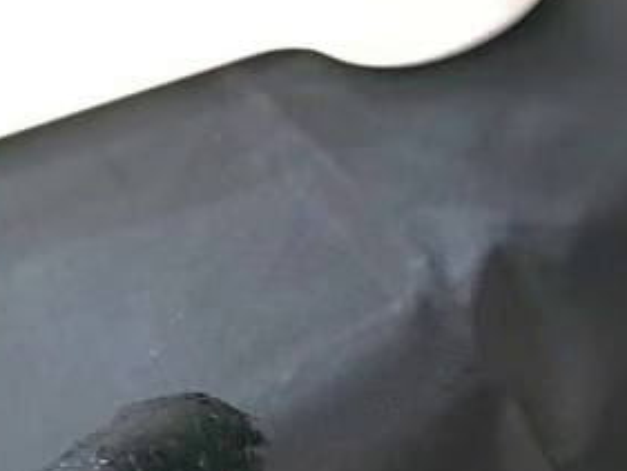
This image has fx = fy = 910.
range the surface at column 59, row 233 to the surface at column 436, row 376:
101 mm
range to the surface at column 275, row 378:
174 mm
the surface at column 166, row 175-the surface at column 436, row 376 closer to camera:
the surface at column 436, row 376
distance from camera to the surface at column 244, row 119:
228 mm
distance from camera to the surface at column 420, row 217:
187 mm
